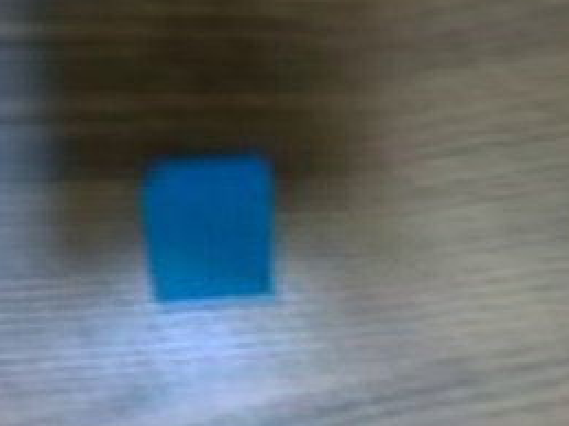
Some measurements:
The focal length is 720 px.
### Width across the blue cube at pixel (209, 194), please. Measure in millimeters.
24 mm

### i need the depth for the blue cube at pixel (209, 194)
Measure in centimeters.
13.8 cm

